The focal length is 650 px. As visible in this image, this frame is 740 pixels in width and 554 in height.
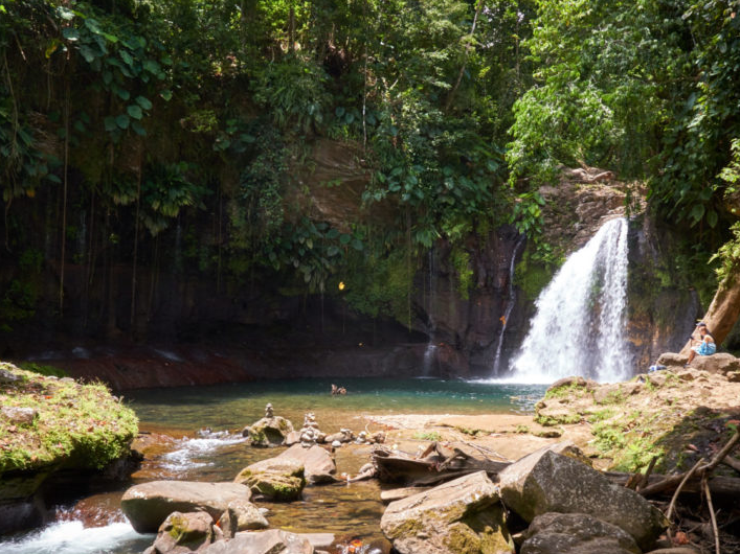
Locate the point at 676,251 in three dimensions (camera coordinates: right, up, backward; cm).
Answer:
(779, 65, -1670)

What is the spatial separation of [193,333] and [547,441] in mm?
14341

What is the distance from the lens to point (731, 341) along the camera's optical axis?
1403 cm

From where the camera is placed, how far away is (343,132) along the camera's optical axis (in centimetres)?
2001

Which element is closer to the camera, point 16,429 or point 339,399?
point 16,429

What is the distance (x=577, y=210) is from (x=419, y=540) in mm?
17605

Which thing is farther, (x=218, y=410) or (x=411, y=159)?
(x=411, y=159)

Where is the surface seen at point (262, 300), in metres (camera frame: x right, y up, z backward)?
(-3.58, -0.78, -21.49)

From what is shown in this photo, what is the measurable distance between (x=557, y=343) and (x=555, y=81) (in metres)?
7.85

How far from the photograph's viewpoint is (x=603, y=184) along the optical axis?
21786mm

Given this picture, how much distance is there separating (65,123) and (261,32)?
20.7 feet

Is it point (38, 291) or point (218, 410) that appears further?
point (38, 291)

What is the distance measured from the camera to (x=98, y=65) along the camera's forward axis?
15.6m

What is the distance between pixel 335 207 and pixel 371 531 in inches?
595

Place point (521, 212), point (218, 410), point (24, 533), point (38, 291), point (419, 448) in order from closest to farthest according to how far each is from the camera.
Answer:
point (24, 533) → point (419, 448) → point (218, 410) → point (38, 291) → point (521, 212)

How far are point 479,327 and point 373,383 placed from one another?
15.3ft

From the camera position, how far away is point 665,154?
1514cm

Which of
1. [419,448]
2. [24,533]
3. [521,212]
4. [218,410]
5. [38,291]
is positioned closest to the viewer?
[24,533]

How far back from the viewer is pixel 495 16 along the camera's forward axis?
24343mm

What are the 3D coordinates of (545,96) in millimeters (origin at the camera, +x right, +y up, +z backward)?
(4283, 4405, -15976)

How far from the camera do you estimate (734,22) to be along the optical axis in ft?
40.4

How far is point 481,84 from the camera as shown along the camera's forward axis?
935 inches

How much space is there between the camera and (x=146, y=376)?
676 inches
